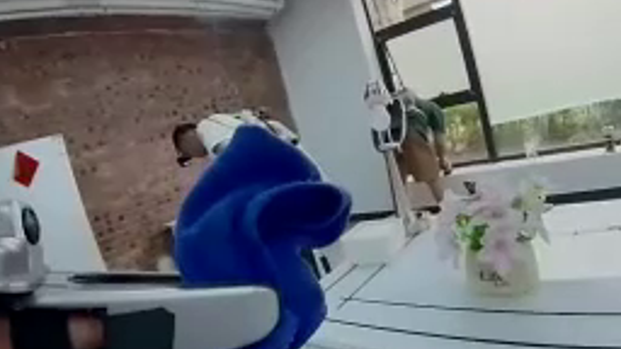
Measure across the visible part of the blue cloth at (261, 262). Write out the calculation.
Physical size: about 7.2 cm
Endpoints: (175, 242), (319, 277)
Size in the image = sqrt((319 - 175)^2 + (277 - 242)^2) = 148 px
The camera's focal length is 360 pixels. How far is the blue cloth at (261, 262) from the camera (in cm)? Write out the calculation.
Distance from the camera = focal length * physical size / size in the image = 360 * 7.2 / 148 = 17.5 cm
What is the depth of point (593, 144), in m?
2.95
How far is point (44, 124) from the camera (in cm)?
214.7
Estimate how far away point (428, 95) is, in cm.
362.7
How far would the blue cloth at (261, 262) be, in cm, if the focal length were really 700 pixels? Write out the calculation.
Distance from the camera = focal length * physical size / size in the image = 700 * 7.2 / 148 = 34.1 cm
